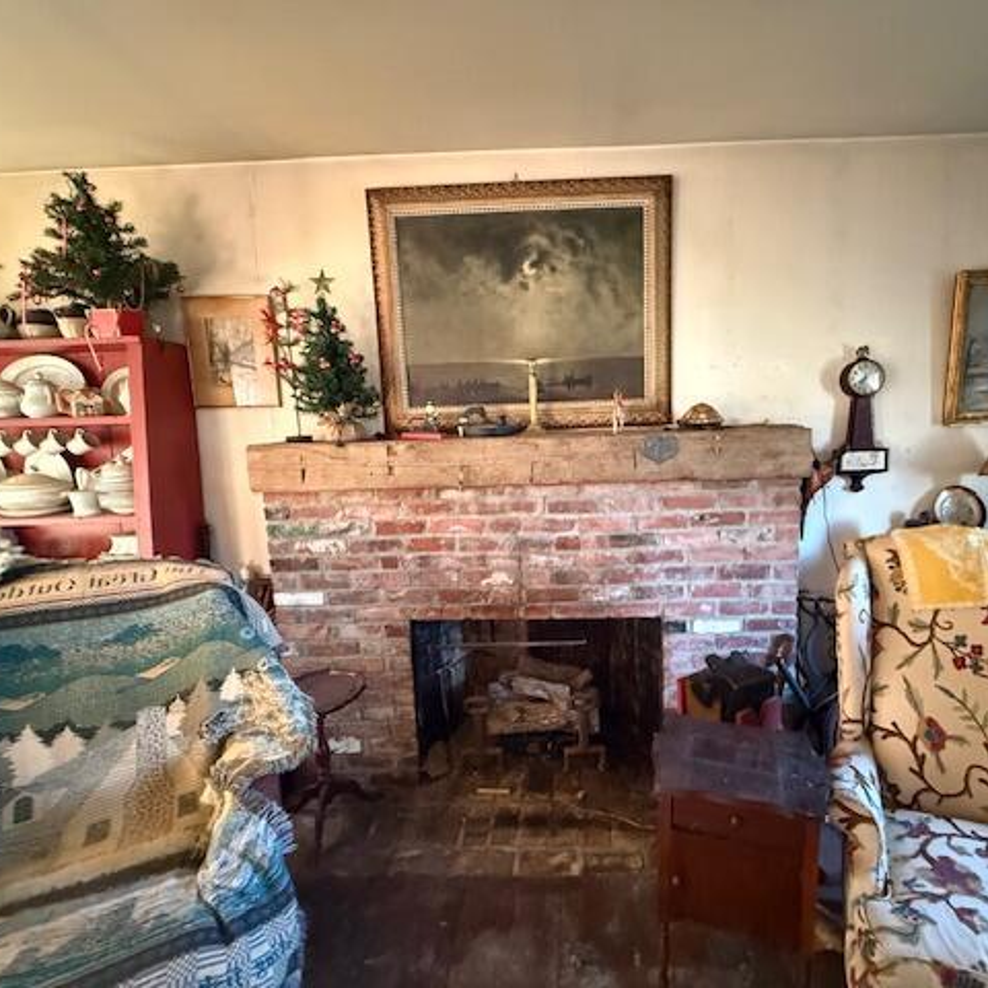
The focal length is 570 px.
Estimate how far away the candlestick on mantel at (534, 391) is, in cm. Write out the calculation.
Endpoints: (533, 358), (534, 432)
True size ≈ 28.2 cm
Size in the image = √((534 - 533)² + (432 - 358)²) = 74 px
Distance = focal length · true size / size in the image = 570 · 28.2 / 74 = 217.2 cm
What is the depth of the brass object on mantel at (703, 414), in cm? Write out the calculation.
Endpoints: (677, 420), (723, 418)
True size ≈ 16.9 cm
Size in the image = √((723 - 677)² + (420 - 418)²) = 46 px
Distance = focal length · true size / size in the image = 570 · 16.9 / 46 = 209.4 cm
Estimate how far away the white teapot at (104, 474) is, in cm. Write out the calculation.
Endpoints: (75, 475), (132, 474)
True size ≈ 21.1 cm
Size in the image = √((132 - 75)² + (475 - 474)²) = 57 px
Distance = focal length · true size / size in the image = 570 · 21.1 / 57 = 211.0 cm
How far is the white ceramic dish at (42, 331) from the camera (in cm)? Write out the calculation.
Endpoints: (17, 330), (59, 330)
True size ≈ 15.3 cm
Size in the image = 59 - 17 = 42 px
Distance = focal length · true size / size in the image = 570 · 15.3 / 42 = 207.6 cm
